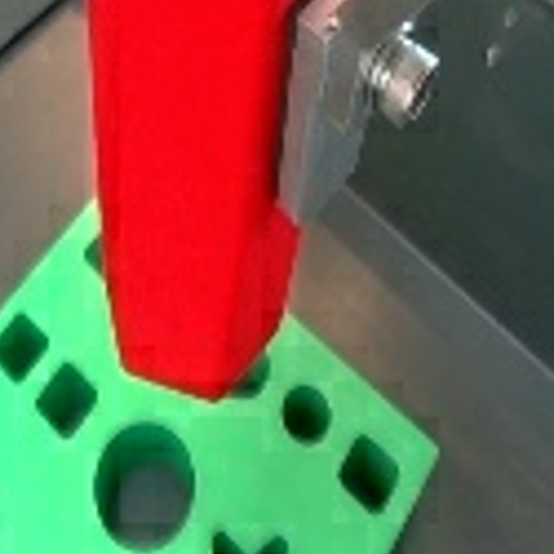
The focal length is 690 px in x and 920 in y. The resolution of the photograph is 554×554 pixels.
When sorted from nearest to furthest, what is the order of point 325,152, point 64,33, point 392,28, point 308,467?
point 392,28 → point 325,152 → point 308,467 → point 64,33

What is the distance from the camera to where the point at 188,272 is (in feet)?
0.467

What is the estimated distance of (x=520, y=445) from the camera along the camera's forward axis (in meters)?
0.440

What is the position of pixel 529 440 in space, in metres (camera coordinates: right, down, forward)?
(0.149, 0.073, 0.442)

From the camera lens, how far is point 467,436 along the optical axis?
43.9 centimetres

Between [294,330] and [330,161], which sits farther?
[294,330]

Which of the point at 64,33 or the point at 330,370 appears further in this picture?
the point at 64,33

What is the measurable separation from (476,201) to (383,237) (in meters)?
0.073

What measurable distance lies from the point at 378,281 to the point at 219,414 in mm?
151

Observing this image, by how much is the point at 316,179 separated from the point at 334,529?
25.3 cm

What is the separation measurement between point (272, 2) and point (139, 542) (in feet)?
1.066

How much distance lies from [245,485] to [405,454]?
0.085 m

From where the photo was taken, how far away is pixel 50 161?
49.2 cm

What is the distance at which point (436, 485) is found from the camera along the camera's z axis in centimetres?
42.4

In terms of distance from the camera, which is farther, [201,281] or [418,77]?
[201,281]

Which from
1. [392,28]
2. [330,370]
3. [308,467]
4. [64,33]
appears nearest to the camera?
[392,28]

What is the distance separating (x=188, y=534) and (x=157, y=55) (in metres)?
0.269

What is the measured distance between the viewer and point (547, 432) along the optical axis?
445mm

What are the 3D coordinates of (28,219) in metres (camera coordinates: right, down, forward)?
(-0.176, -0.031, 0.471)

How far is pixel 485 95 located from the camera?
15.70 inches

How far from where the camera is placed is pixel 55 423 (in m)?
0.394

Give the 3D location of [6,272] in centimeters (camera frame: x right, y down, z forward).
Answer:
(-18.4, -0.2, 45.2)

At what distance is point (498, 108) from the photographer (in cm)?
39.7
